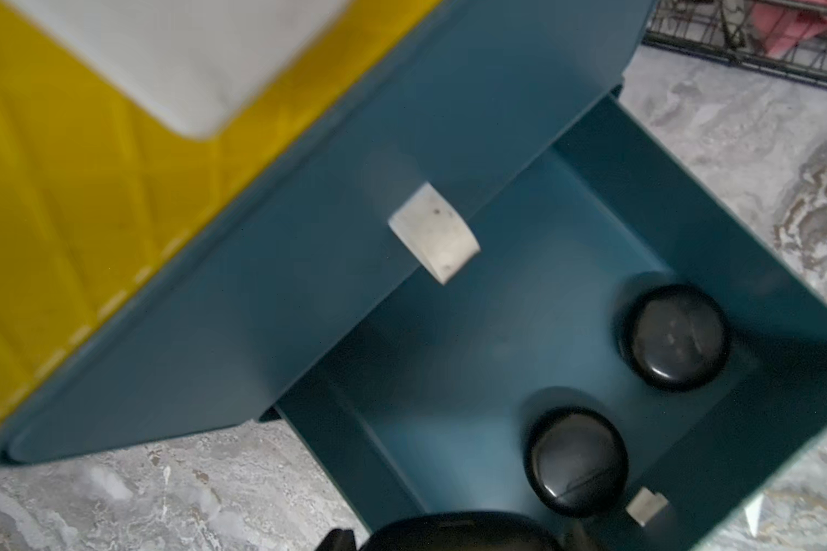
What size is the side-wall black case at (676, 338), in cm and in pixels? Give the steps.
Physical size ≈ 4.7 cm
Edges: (676, 286), (676, 390)
Apparent size = 390 - 286 = 104 px
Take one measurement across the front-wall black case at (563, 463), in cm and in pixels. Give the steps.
Physical size ≈ 4.6 cm
Edges: (526, 463), (627, 463)
Apparent size = 627 - 526 = 101 px
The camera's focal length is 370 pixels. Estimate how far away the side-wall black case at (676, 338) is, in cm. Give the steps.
Distance = focal length · physical size / apparent size = 370 · 4.7 / 104 = 16.7 cm
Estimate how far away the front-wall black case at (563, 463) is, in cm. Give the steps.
Distance = focal length · physical size / apparent size = 370 · 4.6 / 101 = 16.9 cm
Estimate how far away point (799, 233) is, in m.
0.188
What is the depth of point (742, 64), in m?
0.196
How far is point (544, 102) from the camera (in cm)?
10.5
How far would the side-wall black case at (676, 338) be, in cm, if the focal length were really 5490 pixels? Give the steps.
Distance = focal length · physical size / apparent size = 5490 · 4.7 / 104 = 248.1 cm
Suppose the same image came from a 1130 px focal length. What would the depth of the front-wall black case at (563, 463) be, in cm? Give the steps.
Distance = focal length · physical size / apparent size = 1130 · 4.6 / 101 = 51.5 cm
